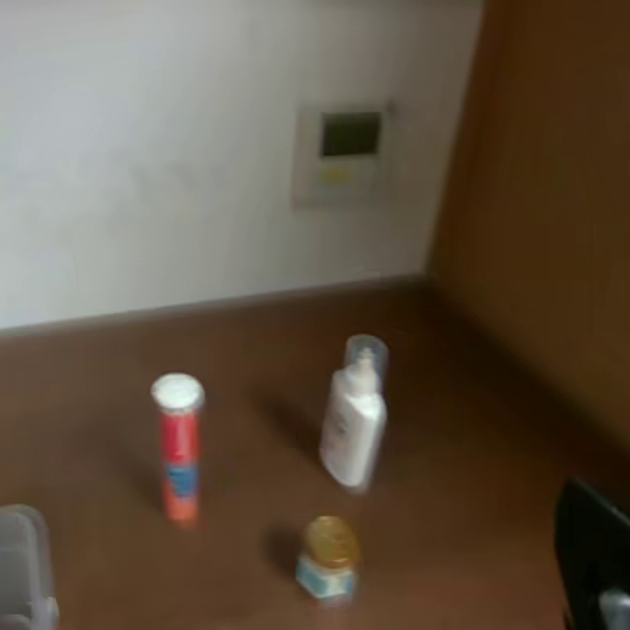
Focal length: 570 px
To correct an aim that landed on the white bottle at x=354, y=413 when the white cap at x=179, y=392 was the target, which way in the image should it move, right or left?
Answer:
left
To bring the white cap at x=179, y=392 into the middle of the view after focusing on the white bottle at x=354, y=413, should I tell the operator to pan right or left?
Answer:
left
